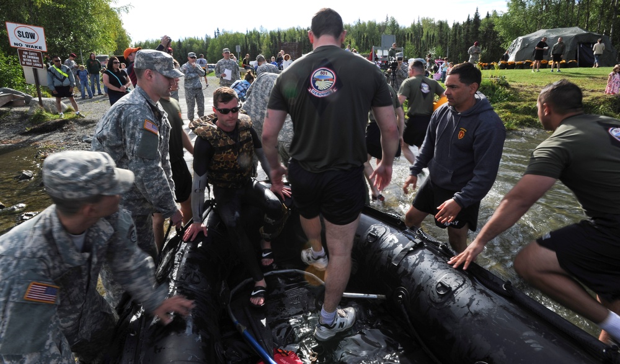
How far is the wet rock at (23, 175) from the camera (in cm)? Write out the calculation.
Opposite edges: (16, 177), (33, 175)
True size ~ 36.4 cm
Size in pixels = sqrt((33 - 16)**2 + (177 - 175)**2) = 17 px
Focal length ~ 360 px
Distance = focal length * true size / size in pixels = 360 * 36.4 / 17 = 770.8 cm
